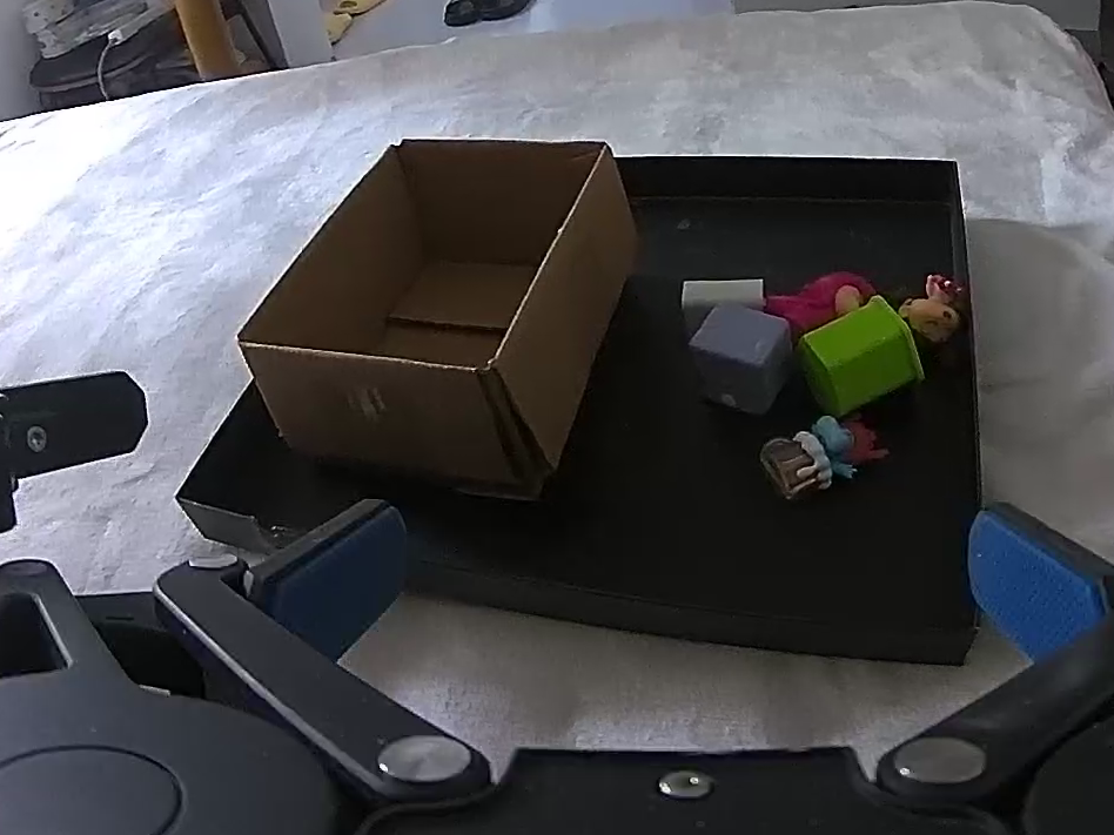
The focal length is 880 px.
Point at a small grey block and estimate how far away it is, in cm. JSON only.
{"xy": [724, 294], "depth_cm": 47.8}
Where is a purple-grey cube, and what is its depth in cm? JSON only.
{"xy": [739, 355], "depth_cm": 43.2}
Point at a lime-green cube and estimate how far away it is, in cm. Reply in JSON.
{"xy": [860, 357], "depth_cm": 41.8}
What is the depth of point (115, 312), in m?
0.61
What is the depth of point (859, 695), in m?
0.32
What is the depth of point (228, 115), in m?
0.92
